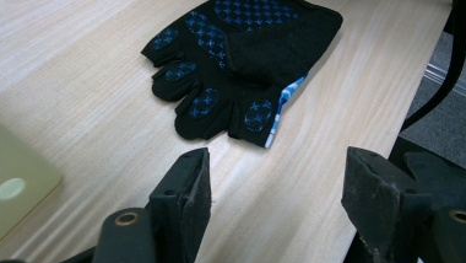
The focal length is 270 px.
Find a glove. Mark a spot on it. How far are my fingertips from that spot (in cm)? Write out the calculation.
Where the fingertips would meet: at (280, 165), depth ≈ 11.4 cm
Glove: at (238, 52), depth ≈ 15.3 cm
Forward = object depth - fingertip depth = 15.3 - 11.4 = 3.9 cm
Right of the fingertips ≈ -2.1 cm
Down from the fingertips ≈ -6.2 cm
Total distance = √(forward² + right² + down²) = √(3.9² + (-2.1)² + (-6.2)²) = 7.6 cm
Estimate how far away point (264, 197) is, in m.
0.130
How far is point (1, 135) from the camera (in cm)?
8.3
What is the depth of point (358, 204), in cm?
8.7
